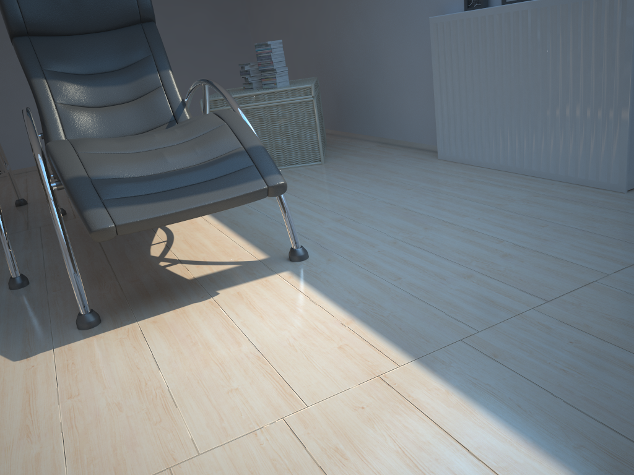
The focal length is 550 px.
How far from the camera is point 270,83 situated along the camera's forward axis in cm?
362

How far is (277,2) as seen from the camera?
4.92 metres

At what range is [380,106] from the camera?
3903 millimetres

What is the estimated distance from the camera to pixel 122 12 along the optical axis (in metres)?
2.90

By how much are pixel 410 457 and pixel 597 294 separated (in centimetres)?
81

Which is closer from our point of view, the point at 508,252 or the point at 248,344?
the point at 248,344

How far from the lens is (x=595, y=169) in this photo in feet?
7.74

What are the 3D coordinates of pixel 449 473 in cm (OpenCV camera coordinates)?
(24, 42, 99)

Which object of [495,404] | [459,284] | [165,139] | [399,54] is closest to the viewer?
[495,404]

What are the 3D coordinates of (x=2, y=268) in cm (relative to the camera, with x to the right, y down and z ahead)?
(-140, 14, 245)

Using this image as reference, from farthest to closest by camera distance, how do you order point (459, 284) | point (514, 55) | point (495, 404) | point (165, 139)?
point (514, 55) > point (165, 139) > point (459, 284) > point (495, 404)

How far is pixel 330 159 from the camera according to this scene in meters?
3.70

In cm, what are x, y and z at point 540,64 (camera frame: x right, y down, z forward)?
(100, -78, 246)

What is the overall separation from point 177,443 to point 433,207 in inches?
63.4

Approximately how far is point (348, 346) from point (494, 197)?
132 centimetres

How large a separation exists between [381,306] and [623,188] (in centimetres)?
132

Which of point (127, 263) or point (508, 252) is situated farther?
point (127, 263)

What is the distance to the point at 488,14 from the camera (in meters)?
2.65

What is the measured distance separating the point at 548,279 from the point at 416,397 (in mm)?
685

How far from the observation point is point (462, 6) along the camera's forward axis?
9.70 feet

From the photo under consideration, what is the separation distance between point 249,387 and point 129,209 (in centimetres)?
67

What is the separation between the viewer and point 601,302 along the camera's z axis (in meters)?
1.47

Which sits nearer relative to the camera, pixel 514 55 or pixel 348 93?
pixel 514 55
